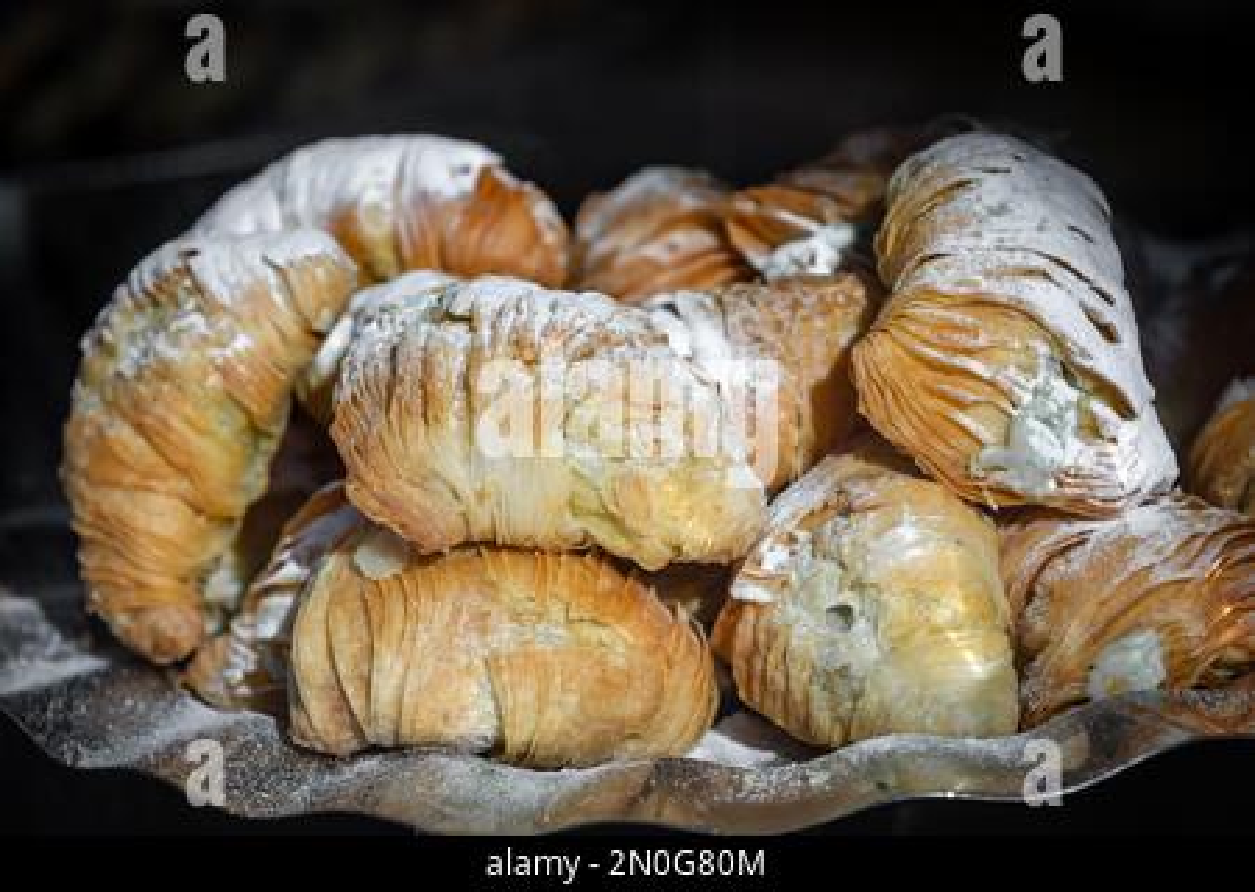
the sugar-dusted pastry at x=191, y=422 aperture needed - 4.8 cm
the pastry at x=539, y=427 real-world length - 8.7 cm
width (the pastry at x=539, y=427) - 5.2 cm
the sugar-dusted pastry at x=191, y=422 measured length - 9.6 cm
